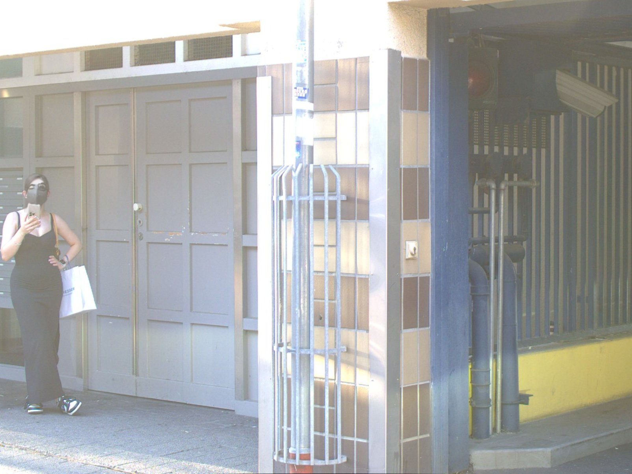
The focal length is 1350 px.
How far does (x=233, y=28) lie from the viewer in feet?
22.3

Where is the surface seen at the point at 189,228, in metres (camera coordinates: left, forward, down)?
(0.85, 9.15, -0.06)

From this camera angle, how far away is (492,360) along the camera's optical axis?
705 centimetres

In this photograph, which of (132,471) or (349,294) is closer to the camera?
(349,294)

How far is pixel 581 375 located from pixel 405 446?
7.01 feet

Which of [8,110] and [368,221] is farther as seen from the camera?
[8,110]

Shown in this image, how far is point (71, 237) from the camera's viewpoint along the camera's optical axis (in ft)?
29.6

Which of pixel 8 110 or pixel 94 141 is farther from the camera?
pixel 8 110

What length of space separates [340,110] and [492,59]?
3.61 ft

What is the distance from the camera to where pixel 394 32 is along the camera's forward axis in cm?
613

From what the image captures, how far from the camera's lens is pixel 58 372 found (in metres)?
8.72

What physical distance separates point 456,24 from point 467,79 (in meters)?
0.41

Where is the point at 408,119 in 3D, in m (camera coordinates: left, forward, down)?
(-0.42, 6.22, -0.54)

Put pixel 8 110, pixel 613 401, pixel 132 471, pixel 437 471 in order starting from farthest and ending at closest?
pixel 8 110
pixel 613 401
pixel 132 471
pixel 437 471

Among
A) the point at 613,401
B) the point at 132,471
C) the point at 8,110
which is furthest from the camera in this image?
the point at 8,110

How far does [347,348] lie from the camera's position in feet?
20.6

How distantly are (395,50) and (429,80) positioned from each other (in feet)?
0.84

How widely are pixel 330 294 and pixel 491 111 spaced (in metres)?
1.45

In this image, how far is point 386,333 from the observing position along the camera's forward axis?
242 inches

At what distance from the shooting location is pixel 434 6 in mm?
5962

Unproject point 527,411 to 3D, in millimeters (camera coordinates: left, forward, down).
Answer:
(-1144, 7340, 940)

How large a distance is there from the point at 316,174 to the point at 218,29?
128cm

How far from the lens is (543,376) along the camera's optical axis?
769 cm
